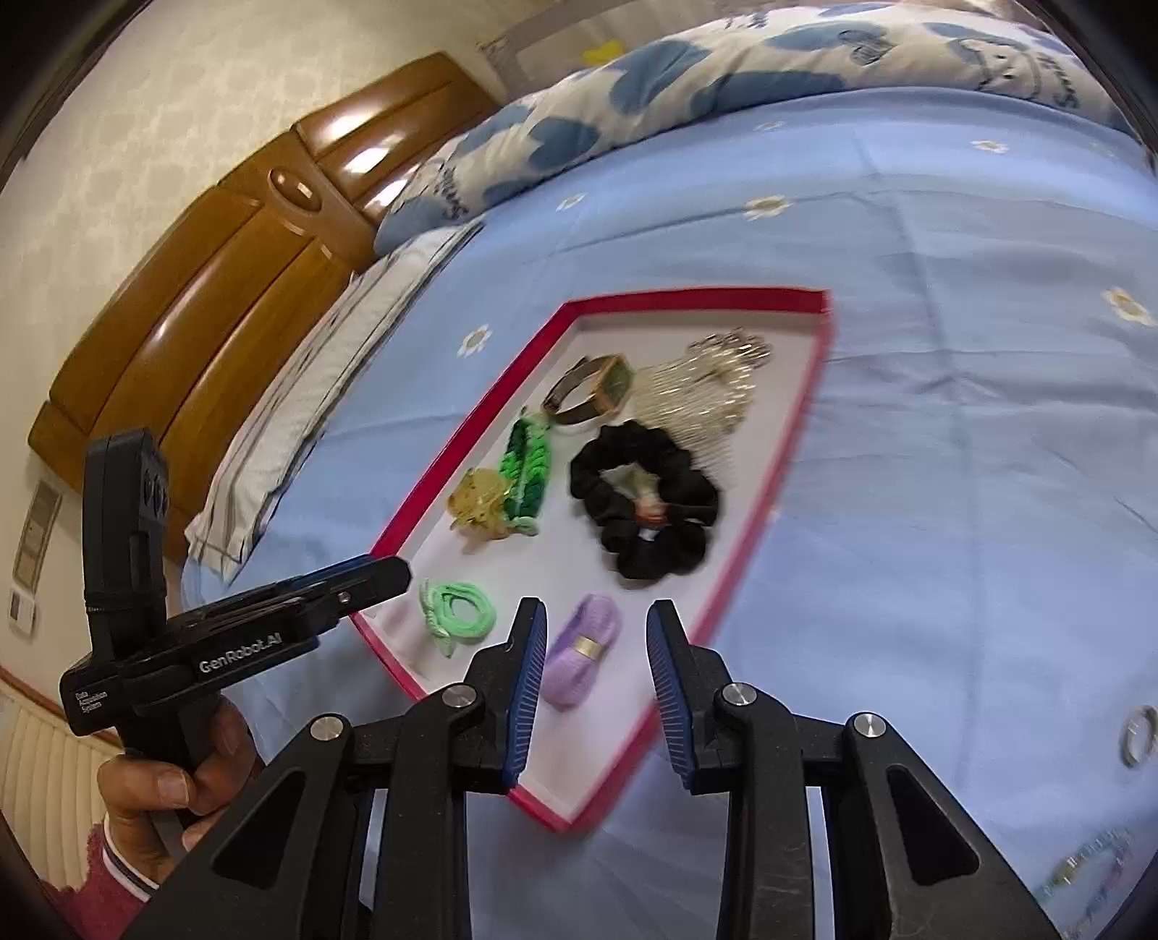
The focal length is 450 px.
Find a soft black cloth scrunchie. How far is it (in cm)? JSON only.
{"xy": [677, 547], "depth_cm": 18.2}
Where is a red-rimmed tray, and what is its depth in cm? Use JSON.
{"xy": [585, 752], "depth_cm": 16.2}
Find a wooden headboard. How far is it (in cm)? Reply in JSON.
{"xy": [319, 187], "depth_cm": 79.2}
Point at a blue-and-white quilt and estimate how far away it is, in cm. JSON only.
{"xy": [525, 157], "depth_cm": 66.3}
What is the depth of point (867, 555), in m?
0.152
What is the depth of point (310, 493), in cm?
45.7
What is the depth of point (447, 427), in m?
0.363
